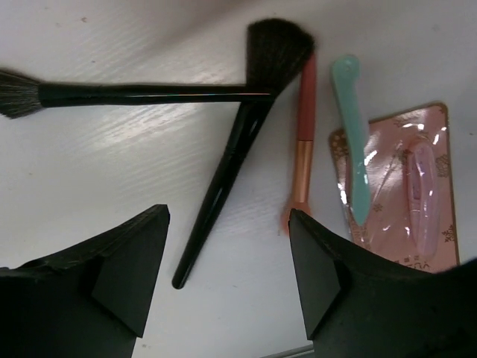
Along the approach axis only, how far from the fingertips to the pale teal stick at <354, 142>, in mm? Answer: Roughly 53 millimetres.
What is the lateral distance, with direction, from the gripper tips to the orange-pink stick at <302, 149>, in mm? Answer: 45 millimetres right.
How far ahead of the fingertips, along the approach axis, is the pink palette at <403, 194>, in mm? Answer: Roughly 35 millimetres.
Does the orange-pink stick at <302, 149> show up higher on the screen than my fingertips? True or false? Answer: True.
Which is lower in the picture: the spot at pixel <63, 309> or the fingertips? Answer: The spot at pixel <63, 309>.
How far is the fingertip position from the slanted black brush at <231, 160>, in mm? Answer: Roughly 47 millimetres.
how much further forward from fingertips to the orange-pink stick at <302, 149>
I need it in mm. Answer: Roughly 48 millimetres.
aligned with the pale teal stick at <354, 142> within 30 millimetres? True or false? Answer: False.
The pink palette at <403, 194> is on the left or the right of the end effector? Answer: Right.
